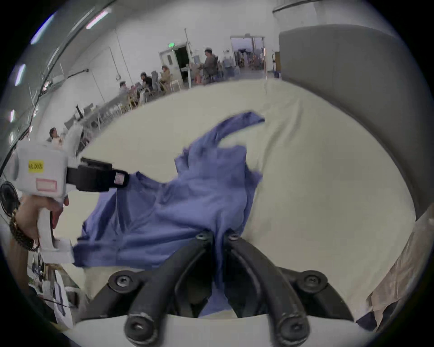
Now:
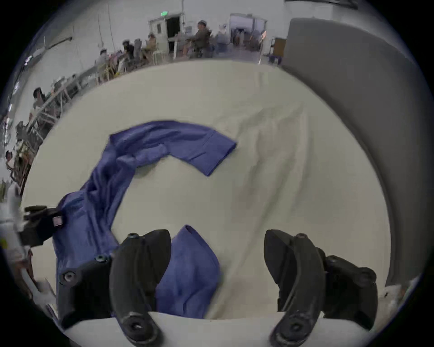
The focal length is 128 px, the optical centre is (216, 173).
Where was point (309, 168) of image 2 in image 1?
[298, 122]
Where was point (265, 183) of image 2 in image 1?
[273, 127]
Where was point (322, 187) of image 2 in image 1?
[309, 128]
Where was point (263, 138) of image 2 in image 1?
[269, 114]
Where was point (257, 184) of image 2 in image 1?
[269, 127]
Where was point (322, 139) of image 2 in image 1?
[308, 112]
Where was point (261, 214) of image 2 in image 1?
[274, 135]
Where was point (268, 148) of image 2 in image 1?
[273, 117]
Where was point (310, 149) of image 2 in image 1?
[299, 116]
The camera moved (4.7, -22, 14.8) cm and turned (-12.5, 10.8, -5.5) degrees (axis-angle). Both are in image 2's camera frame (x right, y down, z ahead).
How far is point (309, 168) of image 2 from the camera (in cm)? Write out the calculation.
Match in image 1: (298, 122)
Lens distortion: too large to triangulate
Estimated depth ≈ 21.4 cm
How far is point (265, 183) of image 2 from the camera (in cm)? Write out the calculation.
Match in image 1: (273, 127)
Lens distortion: too large to triangulate
Estimated depth ≈ 19.4 cm
